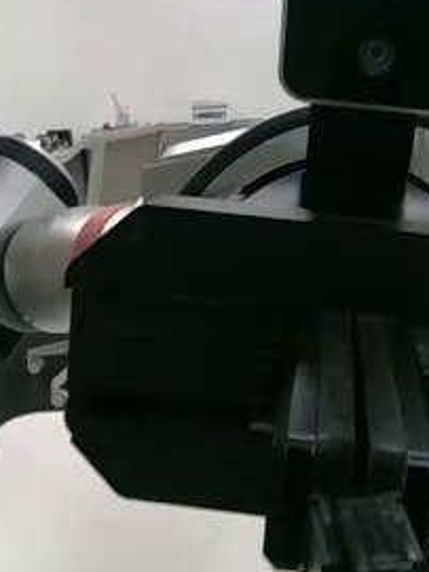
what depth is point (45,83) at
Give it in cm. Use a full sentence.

Point (45,83) sits 518.6 centimeters from the camera.

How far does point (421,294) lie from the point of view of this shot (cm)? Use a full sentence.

Point (421,294) is at a depth of 16.7 centimeters.

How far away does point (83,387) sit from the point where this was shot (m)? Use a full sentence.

Point (83,387) lies at roughly 0.181 meters from the camera.

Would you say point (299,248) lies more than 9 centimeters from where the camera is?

Yes

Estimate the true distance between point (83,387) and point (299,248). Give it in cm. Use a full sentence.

A string stretched from point (83,387) to point (299,248) would measure 5.6 centimeters.

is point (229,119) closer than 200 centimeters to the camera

No

